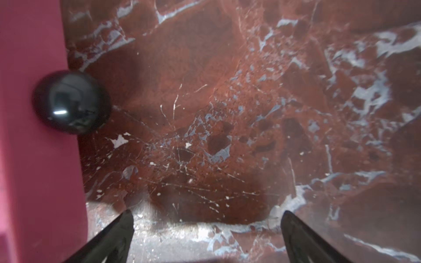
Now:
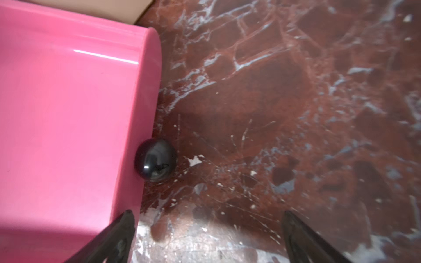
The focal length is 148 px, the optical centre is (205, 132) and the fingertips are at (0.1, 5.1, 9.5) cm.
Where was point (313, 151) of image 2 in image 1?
[246, 113]
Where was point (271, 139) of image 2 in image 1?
[204, 105]
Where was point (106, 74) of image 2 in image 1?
out of view
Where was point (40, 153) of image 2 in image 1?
out of view
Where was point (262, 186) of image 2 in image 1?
[198, 158]
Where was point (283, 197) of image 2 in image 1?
[219, 165]
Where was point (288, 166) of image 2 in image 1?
[222, 133]
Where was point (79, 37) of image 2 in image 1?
out of view
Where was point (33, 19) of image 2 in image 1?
out of view
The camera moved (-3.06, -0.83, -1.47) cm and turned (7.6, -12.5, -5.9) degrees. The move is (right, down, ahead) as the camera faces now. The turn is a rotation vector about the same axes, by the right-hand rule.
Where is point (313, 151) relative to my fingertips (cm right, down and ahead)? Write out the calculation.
Same point in image 1: (246, 113)
Lens distortion: small
Without the rotation = (246, 113) rotated by (-7.6, 12.5, 5.9) degrees = (284, 138)
Parallax in x = 284 − 313 = -29 px
Pixels from centre = 284 − 205 = 79 px
Depth = (focal length × move right − pixels from centre × move ahead) / parallax = (148 × (-3.06) − 79 × (-1.47)) / (-29) = (-452.88 − (-116.13)) / (-29) = -336.75 / (-29) = 11.6 cm
Right of the camera = (x − centre x) × depth / focal length = (313 − 205) × 11.6 / 148 = 8.5 cm
Down from the camera = (y − centre y) × depth / focal length = (151 − 132) × 11.6 / 148 = 1.5 cm
Offset = (right, down, depth) − fingertips = (8.5, 1.5, 11.6) − (0.1, 5.1, 9.5) = (8.4, -3.6, 2.1) cm
Between the fingers? no
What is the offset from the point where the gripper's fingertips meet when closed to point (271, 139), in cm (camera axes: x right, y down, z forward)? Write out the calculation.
Same point in image 1: (204, 105)
Lens distortion: small
Without the rotation = (204, 105) rotated by (-7.6, 12.5, 5.9) degrees = (238, 126)
Parallax in x = 238 − 271 = -33 px
Pixels from centre = 238 − 205 = 33 px
Depth = (focal length × move right − pixels from centre × move ahead) / parallax = (148 × (-3.06) − 33 × (-1.47)) / (-33) = (-452.88 − (-48.51)) / (-33) = -404.37 / (-33) = 12.3 cm
Right of the camera = (x − centre x) × depth / focal length = (271 − 205) × 12.3 / 148 = 5.5 cm
Down from the camera = (y − centre y) × depth / focal length = (139 − 132) × 12.3 / 148 = 0.6 cm
Offset = (right, down, depth) − fingertips = (5.5, 0.6, 12.3) − (0.1, 5.1, 9.5) = (5.4, -4.5, 2.8) cm
Between the fingers? no
